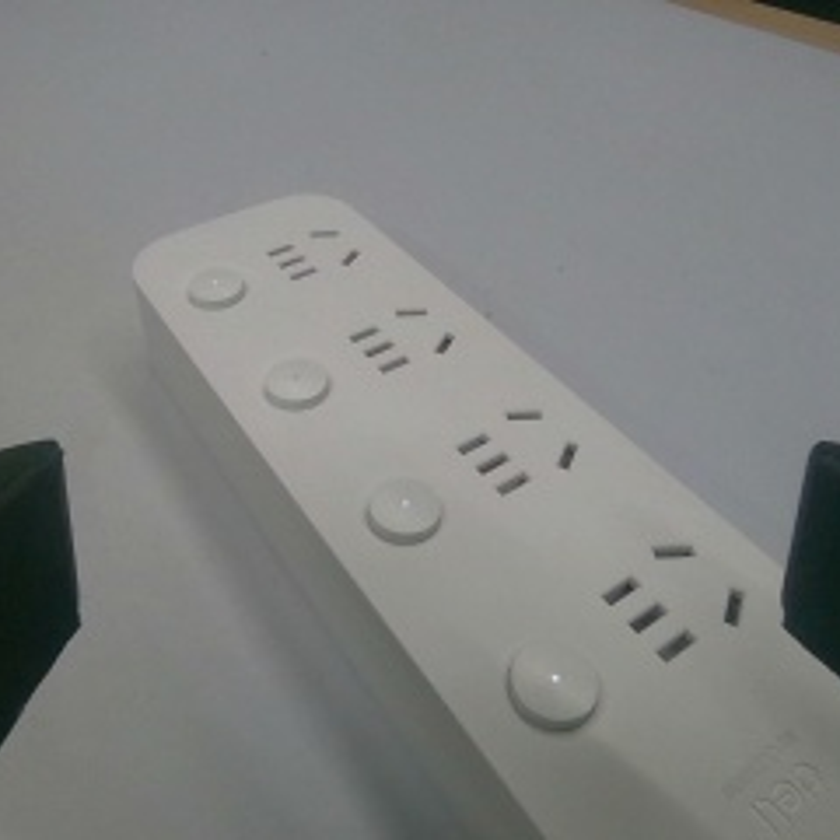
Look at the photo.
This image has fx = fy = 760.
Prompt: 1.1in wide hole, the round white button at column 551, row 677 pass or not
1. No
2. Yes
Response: 2

